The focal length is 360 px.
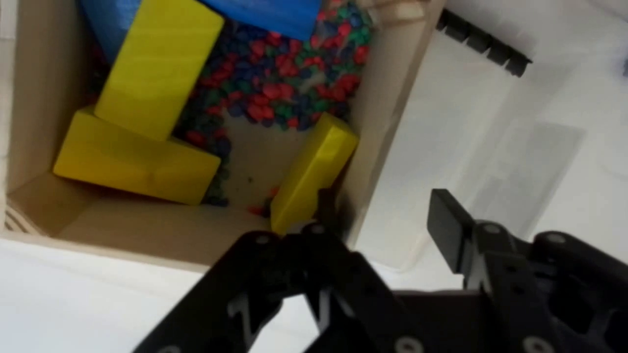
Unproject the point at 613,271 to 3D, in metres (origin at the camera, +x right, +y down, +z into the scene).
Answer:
(0.084, 0.026, 0.102)

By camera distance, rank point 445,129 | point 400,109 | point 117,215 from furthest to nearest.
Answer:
point 445,129 > point 117,215 > point 400,109

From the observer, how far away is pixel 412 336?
7.1 cm

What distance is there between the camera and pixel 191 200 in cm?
18.8

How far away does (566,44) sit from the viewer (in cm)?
20.3

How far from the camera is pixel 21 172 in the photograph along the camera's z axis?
132 millimetres

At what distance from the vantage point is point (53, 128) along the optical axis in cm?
14.7

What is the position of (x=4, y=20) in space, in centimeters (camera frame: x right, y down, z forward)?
(-9.4, -4.8, 10.9)

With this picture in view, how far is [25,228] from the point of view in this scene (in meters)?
0.130

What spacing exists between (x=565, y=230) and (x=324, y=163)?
188 mm

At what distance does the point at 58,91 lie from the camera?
14.2cm

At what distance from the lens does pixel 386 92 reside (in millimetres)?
146

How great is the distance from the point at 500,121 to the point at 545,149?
0.038 metres

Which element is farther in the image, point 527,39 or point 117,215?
point 527,39

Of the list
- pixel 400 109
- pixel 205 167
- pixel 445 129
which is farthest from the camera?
pixel 445 129

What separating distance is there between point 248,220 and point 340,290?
0.369 feet

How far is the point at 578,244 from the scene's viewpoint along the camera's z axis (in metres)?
0.115

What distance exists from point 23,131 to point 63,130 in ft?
0.091

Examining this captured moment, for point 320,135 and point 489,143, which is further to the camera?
point 489,143

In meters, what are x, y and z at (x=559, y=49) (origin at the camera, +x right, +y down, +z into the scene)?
(0.137, -0.073, 0.203)

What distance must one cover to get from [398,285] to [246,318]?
165mm

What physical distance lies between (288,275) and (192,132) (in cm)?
10.3
